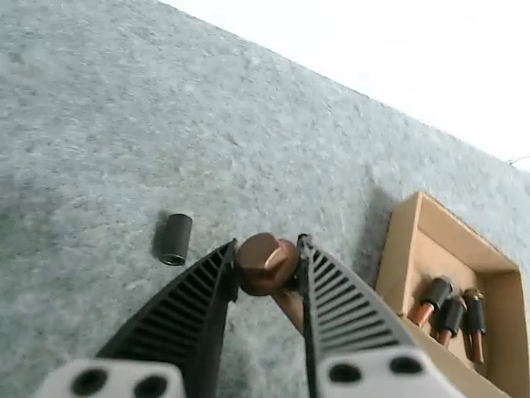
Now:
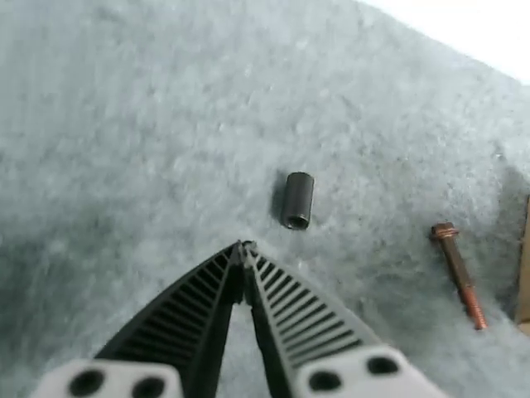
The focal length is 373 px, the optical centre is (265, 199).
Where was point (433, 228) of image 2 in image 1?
hidden
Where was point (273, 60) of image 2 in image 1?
[159, 105]
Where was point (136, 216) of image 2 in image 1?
[14, 271]
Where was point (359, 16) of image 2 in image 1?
[247, 56]
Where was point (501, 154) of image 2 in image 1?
[370, 177]
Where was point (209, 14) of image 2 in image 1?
[95, 63]
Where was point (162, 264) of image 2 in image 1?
[40, 313]
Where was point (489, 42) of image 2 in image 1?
[364, 75]
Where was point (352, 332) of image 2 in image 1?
on the gripper
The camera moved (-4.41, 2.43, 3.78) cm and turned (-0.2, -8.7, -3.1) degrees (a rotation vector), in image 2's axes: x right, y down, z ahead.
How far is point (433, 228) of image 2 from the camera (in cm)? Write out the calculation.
Same point in image 1: hidden, so can't triangulate
Depth by eye ≈ 26.8 cm
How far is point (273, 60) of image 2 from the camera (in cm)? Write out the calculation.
Same point in image 1: (159, 105)
Lens distortion: small
Without the rotation = (159, 105) rotated by (0.2, 8.7, 3.1) degrees = (223, 102)
Parallax in x = 223 − 273 = -50 px
Pixels from centre = 223 − 265 = -42 px
Depth = (focal length × move right − pixels from centre × move ahead) ÷ parallax = (373 × (-4.41) − (-42) × 3.78) ÷ (-50) = (-1644.93 − (-158.76)) ÷ (-50) = -1486.17 ÷ (-50) = 29.7 cm
